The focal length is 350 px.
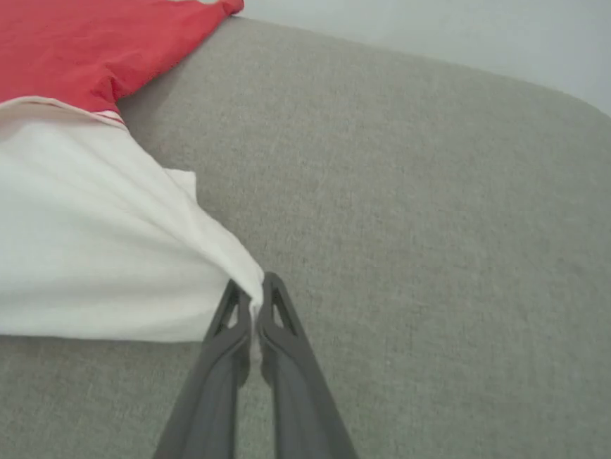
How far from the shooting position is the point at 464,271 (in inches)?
8.56

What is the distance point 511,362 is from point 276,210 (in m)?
0.147

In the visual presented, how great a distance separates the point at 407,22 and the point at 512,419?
432 millimetres

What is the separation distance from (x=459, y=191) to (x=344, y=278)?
0.122 meters

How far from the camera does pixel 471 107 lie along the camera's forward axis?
1.045 feet

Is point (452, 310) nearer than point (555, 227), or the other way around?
point (452, 310)

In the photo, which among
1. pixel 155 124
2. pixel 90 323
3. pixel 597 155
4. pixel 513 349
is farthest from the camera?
pixel 597 155

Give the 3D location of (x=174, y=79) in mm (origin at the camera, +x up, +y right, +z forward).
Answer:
(121, -105, 270)

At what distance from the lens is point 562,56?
1.487ft

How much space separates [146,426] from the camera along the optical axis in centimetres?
13.6

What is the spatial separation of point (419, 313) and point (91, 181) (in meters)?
0.170

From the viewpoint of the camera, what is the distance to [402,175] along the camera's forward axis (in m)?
0.257

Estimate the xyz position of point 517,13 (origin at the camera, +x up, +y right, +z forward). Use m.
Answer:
(0.244, 0.238, 0.421)

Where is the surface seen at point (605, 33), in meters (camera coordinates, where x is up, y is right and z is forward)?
(0.223, 0.341, 0.427)

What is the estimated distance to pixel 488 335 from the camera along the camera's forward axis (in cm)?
19.5

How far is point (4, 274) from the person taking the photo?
0.110 metres

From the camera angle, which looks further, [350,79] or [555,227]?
[350,79]

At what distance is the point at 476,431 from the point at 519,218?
154mm

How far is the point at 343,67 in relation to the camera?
12.66 inches

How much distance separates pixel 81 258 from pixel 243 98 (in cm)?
19.7

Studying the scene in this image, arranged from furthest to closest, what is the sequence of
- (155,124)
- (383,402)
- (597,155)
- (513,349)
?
(597,155)
(155,124)
(513,349)
(383,402)

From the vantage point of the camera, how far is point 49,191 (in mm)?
116

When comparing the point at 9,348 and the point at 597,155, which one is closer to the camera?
the point at 9,348
